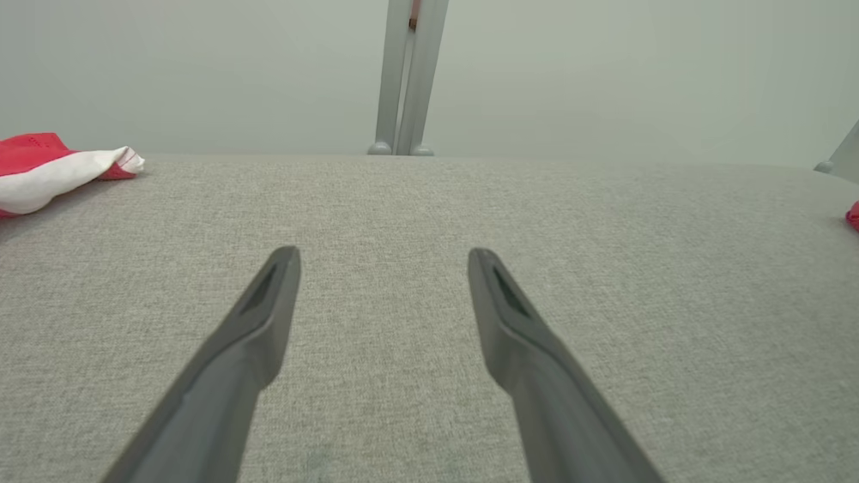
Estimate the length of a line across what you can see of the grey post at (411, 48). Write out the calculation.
True span ≈ 7.7 cm
Edges: (384, 45), (437, 51)
Apparent span = sqrt((437 - 384)^2 + (51 - 45)^2) = 53 px
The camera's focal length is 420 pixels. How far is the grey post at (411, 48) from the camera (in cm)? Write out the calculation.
Distance = focal length * true span / apparent span = 420 * 7.7 / 53 = 61.0 cm
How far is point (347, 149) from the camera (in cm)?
68.1
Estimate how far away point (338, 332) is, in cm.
19.5
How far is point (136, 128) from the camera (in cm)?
60.5
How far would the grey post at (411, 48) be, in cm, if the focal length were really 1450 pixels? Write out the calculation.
Distance = focal length * true span / apparent span = 1450 * 7.7 / 53 = 210.7 cm
